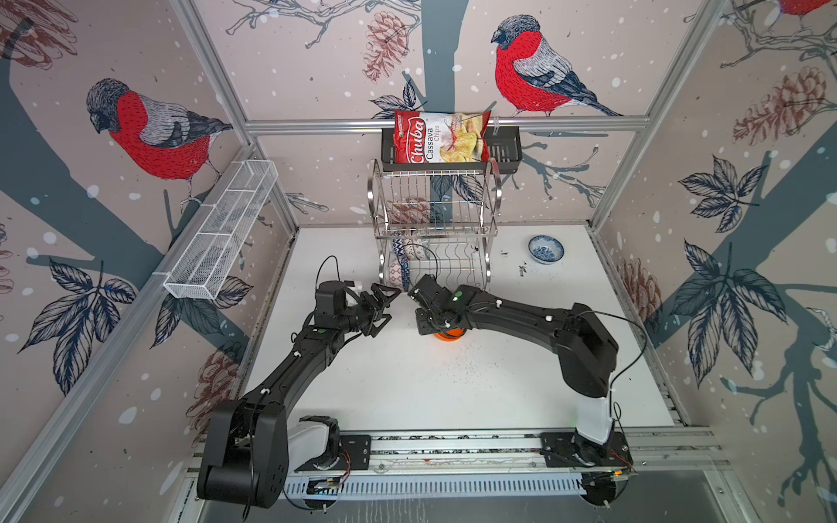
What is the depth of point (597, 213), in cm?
124.1
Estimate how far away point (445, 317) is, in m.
0.635
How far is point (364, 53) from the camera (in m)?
0.852
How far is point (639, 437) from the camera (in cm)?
77.3
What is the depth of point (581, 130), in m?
1.012
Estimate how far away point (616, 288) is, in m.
1.087
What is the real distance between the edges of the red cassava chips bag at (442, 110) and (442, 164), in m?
0.146
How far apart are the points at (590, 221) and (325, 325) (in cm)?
109.9
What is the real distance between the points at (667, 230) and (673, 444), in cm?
54.8
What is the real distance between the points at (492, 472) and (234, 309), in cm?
81.6
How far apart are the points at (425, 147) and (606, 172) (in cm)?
66.8
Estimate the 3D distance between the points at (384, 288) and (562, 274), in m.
0.652
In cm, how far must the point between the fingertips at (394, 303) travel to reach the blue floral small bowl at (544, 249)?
60.8
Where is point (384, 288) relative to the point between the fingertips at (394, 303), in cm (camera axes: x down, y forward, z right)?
-4.6, -5.2, -1.9
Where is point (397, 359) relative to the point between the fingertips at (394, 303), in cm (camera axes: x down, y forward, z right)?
16.7, 5.2, 0.4
